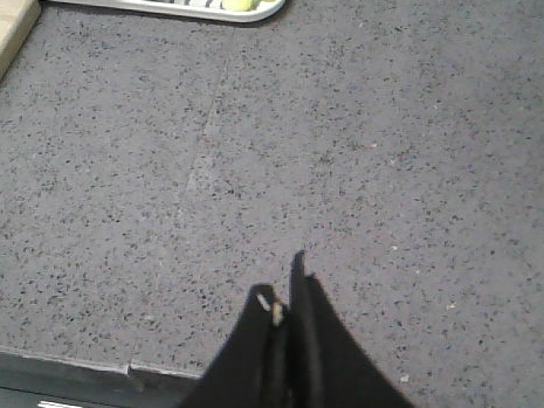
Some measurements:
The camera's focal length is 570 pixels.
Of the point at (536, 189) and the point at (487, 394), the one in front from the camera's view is the point at (487, 394).
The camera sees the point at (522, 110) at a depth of fifteen inches.
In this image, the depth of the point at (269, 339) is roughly four inches.
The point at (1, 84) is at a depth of sixteen inches.
